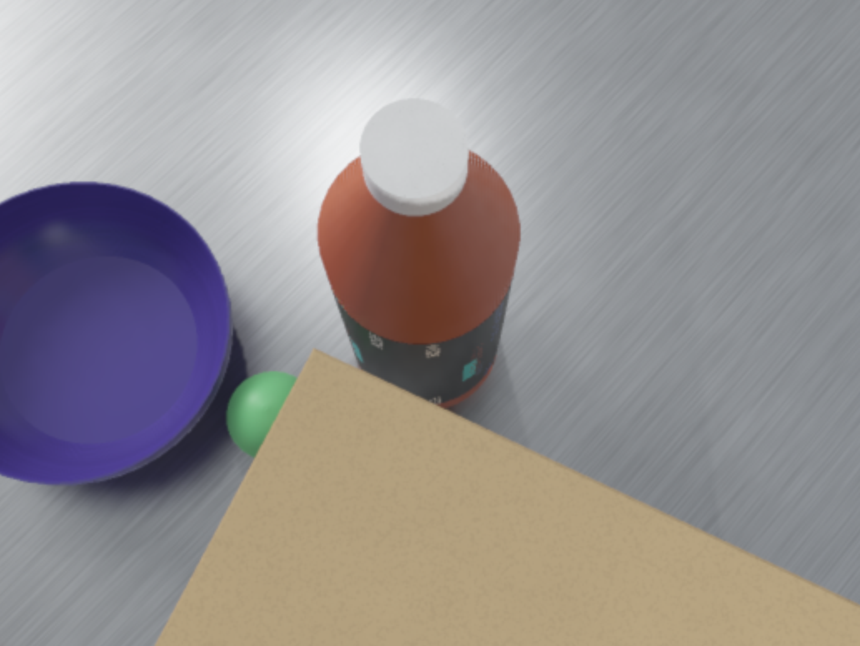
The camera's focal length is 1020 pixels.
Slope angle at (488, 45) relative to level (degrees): 0°
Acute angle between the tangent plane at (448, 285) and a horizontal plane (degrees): 63°
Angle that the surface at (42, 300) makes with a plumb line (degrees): 90°
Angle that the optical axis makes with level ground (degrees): 75°
